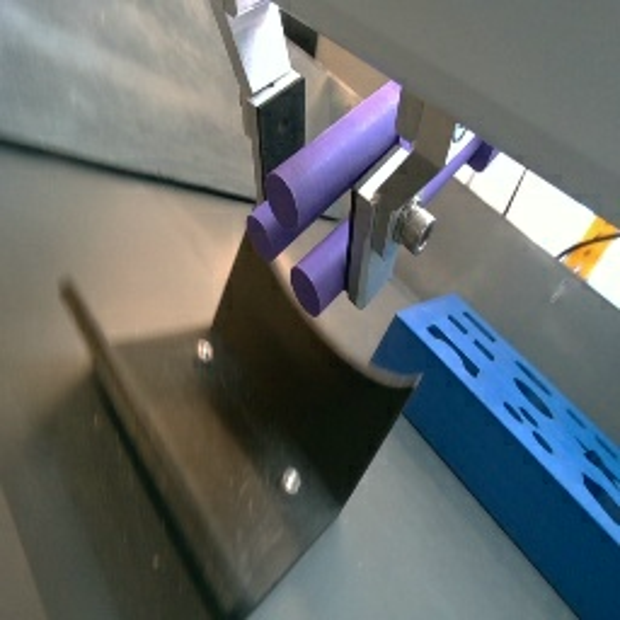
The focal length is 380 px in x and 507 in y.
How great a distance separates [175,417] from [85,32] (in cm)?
28.5

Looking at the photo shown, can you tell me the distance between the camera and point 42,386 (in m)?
0.165

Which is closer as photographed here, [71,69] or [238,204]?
[71,69]

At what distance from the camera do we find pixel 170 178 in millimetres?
377

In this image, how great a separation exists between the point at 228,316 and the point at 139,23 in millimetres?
271

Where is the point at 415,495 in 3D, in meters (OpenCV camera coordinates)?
(0.077, 0.095, 0.257)

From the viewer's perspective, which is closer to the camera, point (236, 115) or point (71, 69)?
point (71, 69)

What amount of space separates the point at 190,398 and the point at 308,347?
0.066 metres

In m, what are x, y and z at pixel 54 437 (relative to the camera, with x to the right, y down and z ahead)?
(-0.102, 0.039, 0.153)

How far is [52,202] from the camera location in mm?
257

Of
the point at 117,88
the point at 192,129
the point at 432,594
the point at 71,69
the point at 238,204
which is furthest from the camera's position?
the point at 238,204

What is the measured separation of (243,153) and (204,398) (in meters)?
0.324

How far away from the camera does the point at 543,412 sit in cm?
38.0

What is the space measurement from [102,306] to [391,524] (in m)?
0.195

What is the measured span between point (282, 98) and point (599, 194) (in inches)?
4.16

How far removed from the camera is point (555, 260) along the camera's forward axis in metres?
0.517

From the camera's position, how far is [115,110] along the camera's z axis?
33.4 cm

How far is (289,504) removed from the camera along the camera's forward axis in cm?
18.4

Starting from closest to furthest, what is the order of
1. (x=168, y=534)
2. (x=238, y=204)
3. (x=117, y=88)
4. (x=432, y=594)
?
(x=168, y=534) < (x=432, y=594) < (x=117, y=88) < (x=238, y=204)

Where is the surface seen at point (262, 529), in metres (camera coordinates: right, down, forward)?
(-0.018, 0.073, 0.167)

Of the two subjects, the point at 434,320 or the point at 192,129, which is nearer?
the point at 434,320

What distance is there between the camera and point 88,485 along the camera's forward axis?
5.81 inches

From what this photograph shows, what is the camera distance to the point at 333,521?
0.202m
